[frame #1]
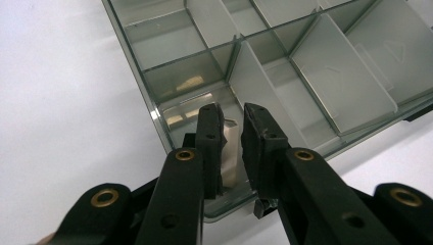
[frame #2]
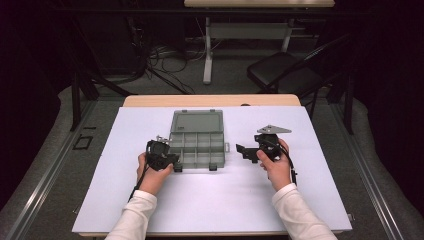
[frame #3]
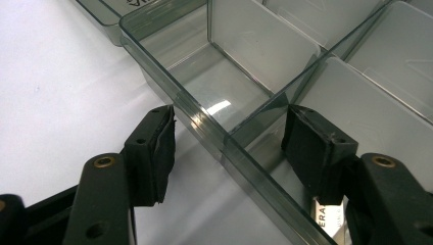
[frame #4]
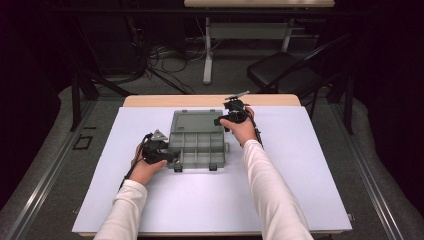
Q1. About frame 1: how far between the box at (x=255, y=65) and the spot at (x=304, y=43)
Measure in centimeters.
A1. 5.3 centimetres.

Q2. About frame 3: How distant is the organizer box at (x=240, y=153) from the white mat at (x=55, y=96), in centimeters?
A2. 11.2 centimetres.

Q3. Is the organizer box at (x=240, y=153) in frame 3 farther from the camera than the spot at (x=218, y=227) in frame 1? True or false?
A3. False.

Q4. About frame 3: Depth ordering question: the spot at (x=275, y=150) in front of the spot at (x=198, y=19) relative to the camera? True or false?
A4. True.

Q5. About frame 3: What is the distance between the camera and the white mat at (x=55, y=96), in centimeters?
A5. 12.0 centimetres.

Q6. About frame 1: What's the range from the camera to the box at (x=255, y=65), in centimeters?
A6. 9.9 centimetres.

